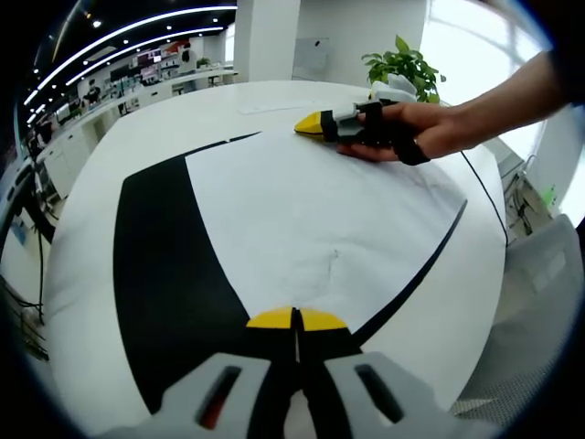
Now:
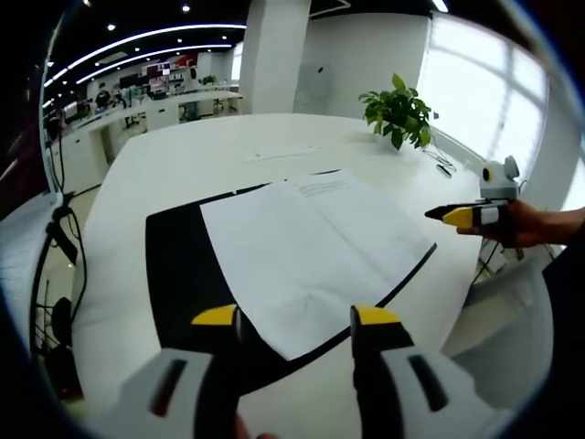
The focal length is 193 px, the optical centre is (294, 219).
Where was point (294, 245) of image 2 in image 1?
[307, 188]
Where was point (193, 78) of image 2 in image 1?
[186, 61]
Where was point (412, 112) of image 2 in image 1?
[418, 73]
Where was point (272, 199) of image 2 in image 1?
[274, 143]
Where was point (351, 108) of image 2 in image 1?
[351, 78]
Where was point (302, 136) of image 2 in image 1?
[303, 95]
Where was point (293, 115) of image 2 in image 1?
[292, 81]
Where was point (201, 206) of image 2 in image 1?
[187, 157]
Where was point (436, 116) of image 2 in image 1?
[443, 79]
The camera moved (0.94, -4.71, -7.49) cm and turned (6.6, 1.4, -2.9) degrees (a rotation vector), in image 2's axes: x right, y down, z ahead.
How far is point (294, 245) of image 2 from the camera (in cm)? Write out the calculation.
Match in image 1: (307, 188)
Lens distortion: small
Corrected for the turn = (307, 188) rotated by (-6.6, -1.4, 2.9) degrees = (303, 211)
Disparity in y = 211 - 245 = -34 px
Pixels from centre = 211 - 219 = -8 px
Depth = (focal length · move down - pixels from centre · move ahead) / disparity = (193 · (-4.71) - (-8) · (-7.49)) / (-34) = (-909.03 - 59.92) / (-34) = -968.95 / (-34) = 28.5 cm
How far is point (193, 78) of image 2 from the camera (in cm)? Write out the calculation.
Match in image 1: (186, 61)
Lens distortion: too large to triangulate
Depth by eye ≈ 288.6 cm
